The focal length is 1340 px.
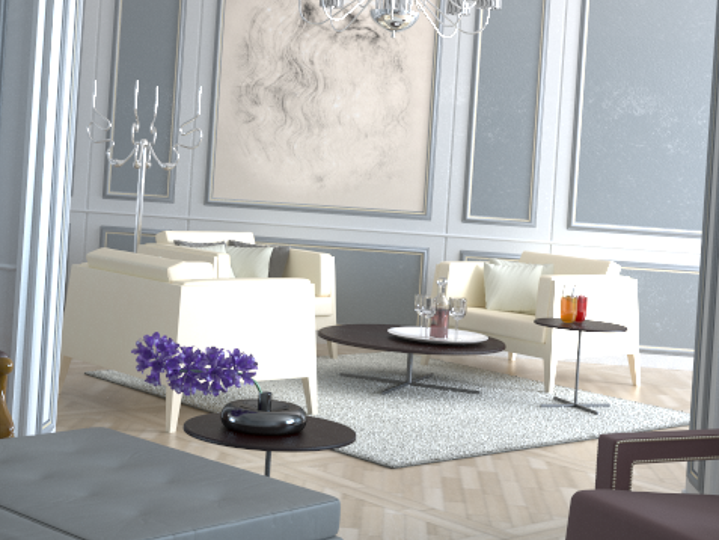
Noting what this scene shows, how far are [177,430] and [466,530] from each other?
1472 millimetres

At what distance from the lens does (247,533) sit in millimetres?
2531

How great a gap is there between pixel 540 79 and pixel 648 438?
4649 mm

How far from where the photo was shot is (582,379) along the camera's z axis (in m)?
6.99

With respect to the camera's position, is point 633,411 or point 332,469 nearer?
point 332,469

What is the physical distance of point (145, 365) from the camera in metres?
3.12

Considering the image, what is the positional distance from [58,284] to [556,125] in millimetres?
3980

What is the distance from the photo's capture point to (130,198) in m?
7.61

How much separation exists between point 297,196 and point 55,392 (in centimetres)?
348

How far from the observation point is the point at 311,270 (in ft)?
22.9

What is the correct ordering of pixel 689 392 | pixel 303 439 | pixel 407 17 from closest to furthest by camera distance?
1. pixel 303 439
2. pixel 407 17
3. pixel 689 392

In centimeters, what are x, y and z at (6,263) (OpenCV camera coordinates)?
(-106, -2, 398)

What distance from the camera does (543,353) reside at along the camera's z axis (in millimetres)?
6441

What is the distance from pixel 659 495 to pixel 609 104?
476cm

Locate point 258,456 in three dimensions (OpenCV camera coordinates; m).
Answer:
(-0.35, 0.64, 4.71)

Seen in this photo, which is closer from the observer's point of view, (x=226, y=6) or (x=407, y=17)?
(x=407, y=17)

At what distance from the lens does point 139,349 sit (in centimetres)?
312

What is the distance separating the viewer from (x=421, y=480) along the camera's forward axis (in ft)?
14.8

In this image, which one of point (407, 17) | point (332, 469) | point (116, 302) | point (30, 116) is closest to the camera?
point (30, 116)

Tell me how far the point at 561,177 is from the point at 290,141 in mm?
1543

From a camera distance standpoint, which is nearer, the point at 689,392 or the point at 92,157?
the point at 689,392

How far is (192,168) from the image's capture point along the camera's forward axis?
760 cm

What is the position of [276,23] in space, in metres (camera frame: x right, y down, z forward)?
(-0.47, -1.40, 7.51)
